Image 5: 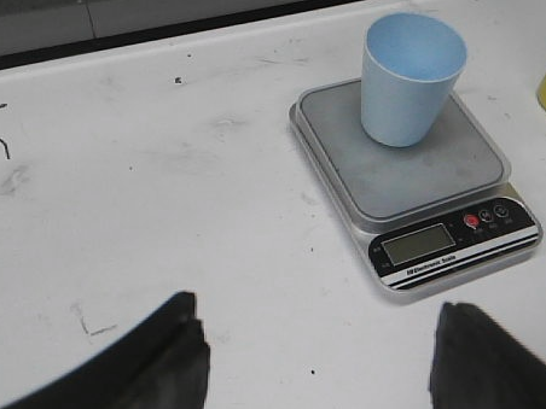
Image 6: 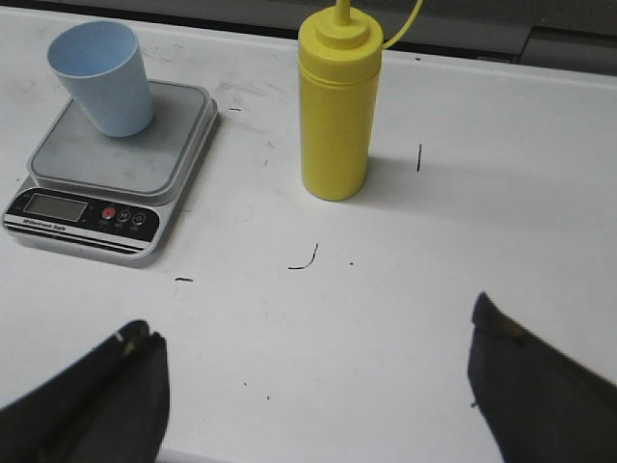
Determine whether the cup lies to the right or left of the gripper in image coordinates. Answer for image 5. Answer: Right
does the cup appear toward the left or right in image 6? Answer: Left
